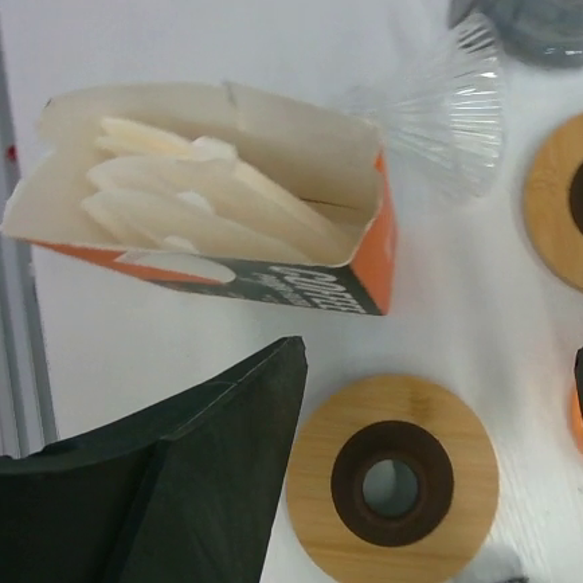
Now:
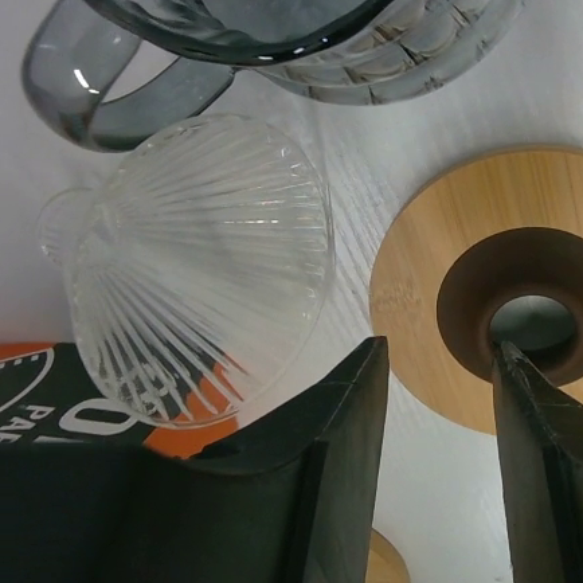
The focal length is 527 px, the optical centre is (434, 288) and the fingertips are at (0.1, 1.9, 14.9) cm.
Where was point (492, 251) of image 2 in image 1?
out of view
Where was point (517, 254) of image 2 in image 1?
out of view
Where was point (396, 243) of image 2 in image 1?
[551, 144]
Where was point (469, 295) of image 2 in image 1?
out of view
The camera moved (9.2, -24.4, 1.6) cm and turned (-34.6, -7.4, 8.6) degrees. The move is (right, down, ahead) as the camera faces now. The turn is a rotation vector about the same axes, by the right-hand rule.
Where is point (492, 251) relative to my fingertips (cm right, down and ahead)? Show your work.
Same point in image 1: out of view, so can't triangulate
Depth ≈ 17.8 cm
Right of the camera = (x - centre x) * depth / focal length = (492 - 434) * 17.8 / 527 = 2.0 cm
Down from the camera = (y - centre y) * depth / focal length = (251 - 288) * 17.8 / 527 = -1.2 cm
Offset = (right, down, depth) - fingertips = (2.0, -1.2, 17.8) - (0.1, 1.9, 14.9) = (1.9, -3.1, 2.9) cm
Would the fingertips close on that exact spot? no
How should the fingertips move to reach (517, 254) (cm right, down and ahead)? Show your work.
Same point in image 1: out of view, so can't triangulate
Depth ≈ 17.7 cm
Right of the camera = (x - centre x) * depth / focal length = (517 - 434) * 17.7 / 527 = 2.8 cm
Down from the camera = (y - centre y) * depth / focal length = (254 - 288) * 17.7 / 527 = -1.1 cm
Offset = (right, down, depth) - fingertips = (2.8, -1.1, 17.7) - (0.1, 1.9, 14.9) = (2.7, -3.0, 2.8) cm
Would the fingertips close on that exact spot? no
